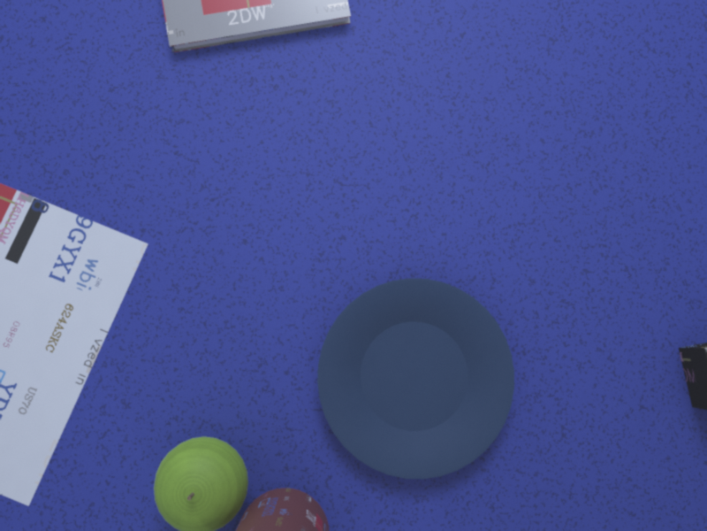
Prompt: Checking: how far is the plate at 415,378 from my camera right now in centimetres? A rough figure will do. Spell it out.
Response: forty-eight centimetres

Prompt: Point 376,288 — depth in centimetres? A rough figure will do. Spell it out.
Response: forty-eight centimetres

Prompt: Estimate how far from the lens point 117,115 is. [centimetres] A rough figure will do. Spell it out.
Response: fifty centimetres

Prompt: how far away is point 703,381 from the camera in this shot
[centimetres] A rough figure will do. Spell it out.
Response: forty-seven centimetres

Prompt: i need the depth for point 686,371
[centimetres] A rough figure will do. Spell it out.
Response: forty-nine centimetres

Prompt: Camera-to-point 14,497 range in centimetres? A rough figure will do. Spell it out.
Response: forty-six centimetres

